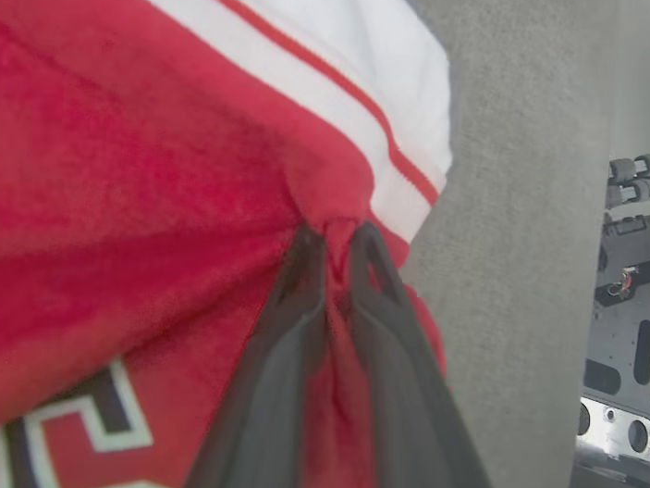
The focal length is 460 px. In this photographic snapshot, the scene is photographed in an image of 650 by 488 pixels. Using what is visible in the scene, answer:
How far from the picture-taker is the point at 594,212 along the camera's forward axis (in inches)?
6.27

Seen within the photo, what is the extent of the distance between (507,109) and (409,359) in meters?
0.111

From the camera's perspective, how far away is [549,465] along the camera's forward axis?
144 millimetres

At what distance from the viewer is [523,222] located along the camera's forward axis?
0.144 meters

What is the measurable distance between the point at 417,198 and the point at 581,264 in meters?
0.075

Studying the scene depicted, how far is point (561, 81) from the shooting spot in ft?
0.516

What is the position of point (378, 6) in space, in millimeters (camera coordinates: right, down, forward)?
(14, -62, 112)

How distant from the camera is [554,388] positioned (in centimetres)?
14.6

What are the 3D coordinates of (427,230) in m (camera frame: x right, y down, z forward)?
(0.030, -0.004, 0.129)

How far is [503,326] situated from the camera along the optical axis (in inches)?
5.37

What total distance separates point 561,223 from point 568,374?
5.1cm

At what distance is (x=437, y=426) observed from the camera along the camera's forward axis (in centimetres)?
6.1

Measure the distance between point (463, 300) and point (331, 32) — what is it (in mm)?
82

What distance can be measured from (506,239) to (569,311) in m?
0.037

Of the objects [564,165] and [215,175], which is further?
[564,165]

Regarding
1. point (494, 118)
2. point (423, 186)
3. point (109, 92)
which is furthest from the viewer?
point (494, 118)

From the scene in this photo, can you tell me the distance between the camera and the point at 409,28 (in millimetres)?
116

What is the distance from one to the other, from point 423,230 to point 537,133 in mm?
61

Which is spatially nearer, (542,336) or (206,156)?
(206,156)

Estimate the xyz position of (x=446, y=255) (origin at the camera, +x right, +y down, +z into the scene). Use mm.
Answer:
(35, 3, 130)

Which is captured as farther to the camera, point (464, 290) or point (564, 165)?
point (564, 165)

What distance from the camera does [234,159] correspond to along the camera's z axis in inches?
4.00

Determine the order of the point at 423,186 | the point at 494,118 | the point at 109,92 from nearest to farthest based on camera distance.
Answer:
the point at 109,92, the point at 423,186, the point at 494,118
